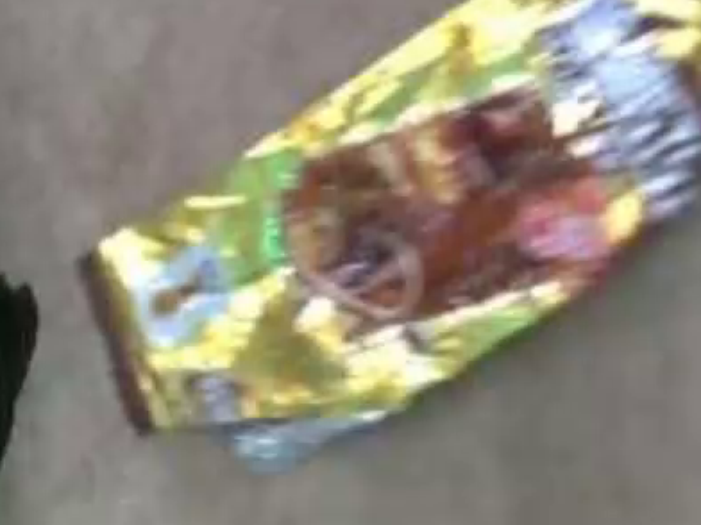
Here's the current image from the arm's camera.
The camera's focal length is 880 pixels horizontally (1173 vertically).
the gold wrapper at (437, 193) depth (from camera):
25.0 cm.
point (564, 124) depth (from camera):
23.7 cm.
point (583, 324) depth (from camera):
24.0 cm.
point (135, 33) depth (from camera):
32.4 cm.
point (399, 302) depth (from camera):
25.3 cm.
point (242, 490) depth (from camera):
28.0 cm.
